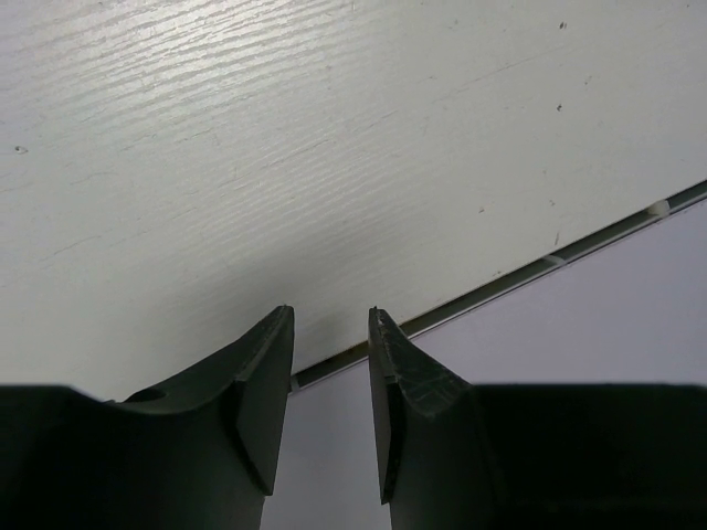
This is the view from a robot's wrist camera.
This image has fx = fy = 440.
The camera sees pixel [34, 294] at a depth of seventeen centimetres.
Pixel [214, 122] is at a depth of seventeen centimetres.
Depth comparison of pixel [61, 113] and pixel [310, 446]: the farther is pixel [310, 446].
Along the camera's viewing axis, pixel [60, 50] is sixteen centimetres out.
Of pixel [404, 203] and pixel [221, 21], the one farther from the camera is pixel [404, 203].
